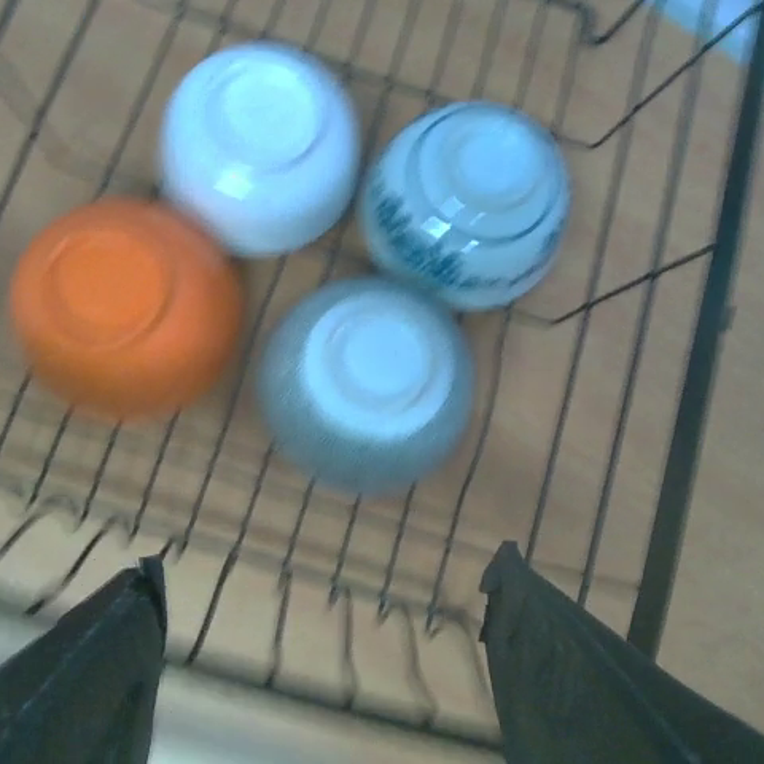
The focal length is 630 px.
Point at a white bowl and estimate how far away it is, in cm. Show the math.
Position in the image: (258, 126)
Edge pixels: (184, 81), (343, 210)
Span in pixels = sqrt((343 - 184)^2 + (210 - 81)^2) = 205 px
Real span ≈ 10.4 cm
Depth = focal length * real span / span in pixels = 630 * 10.4 / 205 = 32.0 cm
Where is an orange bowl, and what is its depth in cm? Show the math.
Position in the image: (124, 295)
Edge pixels: (29, 245), (220, 372)
Span in pixels = sqrt((220 - 29)^2 + (372 - 245)^2) = 229 px
Real span ≈ 10.6 cm
Depth = focal length * real span / span in pixels = 630 * 10.6 / 229 = 29.2 cm
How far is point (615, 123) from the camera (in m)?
0.408
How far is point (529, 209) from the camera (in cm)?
31.2
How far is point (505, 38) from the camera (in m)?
0.411
